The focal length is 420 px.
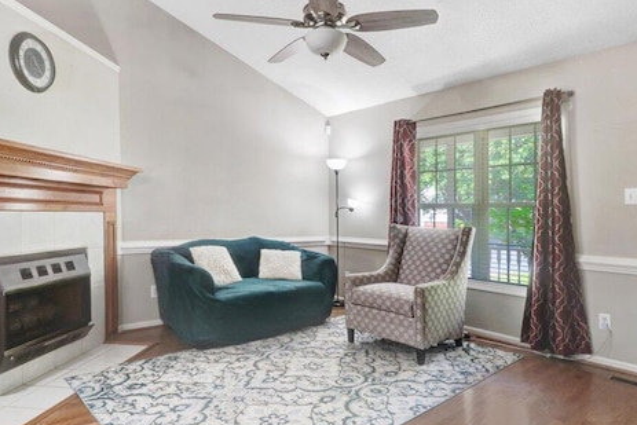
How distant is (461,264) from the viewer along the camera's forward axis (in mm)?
3374

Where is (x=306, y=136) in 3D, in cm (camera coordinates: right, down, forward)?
(-15, -95, 536)

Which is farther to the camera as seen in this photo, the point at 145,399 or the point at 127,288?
the point at 127,288

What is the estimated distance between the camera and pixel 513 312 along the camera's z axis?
362 centimetres

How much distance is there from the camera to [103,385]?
8.91ft

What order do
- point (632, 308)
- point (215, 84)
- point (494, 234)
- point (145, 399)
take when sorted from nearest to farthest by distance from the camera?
point (145, 399)
point (632, 308)
point (494, 234)
point (215, 84)

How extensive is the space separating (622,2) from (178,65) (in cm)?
374

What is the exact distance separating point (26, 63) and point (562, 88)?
3.93 meters

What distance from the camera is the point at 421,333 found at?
3.03 m

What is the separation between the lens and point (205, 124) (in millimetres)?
4533

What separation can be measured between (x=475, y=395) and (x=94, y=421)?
2227 millimetres

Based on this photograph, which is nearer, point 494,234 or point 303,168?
point 494,234

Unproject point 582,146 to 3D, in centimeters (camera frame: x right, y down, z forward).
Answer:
(201, -50, 320)

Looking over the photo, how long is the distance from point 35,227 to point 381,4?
117 inches

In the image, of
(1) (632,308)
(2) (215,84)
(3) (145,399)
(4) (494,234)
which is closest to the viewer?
(3) (145,399)

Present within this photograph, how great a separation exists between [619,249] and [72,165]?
4.00m

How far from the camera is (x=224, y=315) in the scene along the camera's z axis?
339 cm

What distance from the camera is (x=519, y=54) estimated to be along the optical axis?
133 inches

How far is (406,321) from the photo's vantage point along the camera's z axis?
10.3 ft

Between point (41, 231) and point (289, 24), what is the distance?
87.2 inches

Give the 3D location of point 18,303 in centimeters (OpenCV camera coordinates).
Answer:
(-191, 58, 266)

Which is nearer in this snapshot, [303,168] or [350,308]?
[350,308]

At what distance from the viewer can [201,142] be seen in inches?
177
